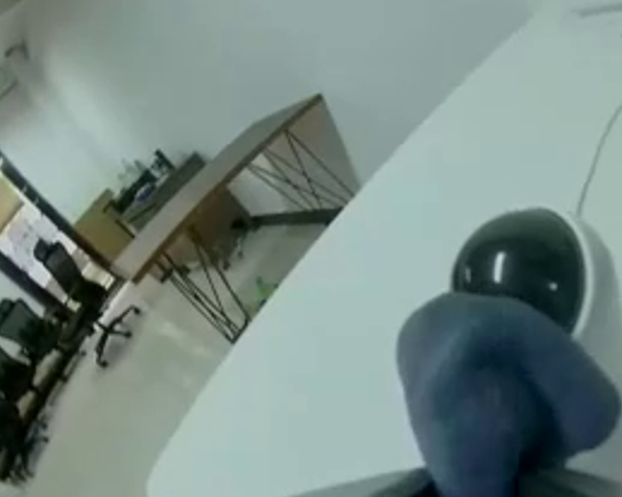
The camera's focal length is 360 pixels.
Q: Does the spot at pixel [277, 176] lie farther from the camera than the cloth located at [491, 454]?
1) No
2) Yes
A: 2
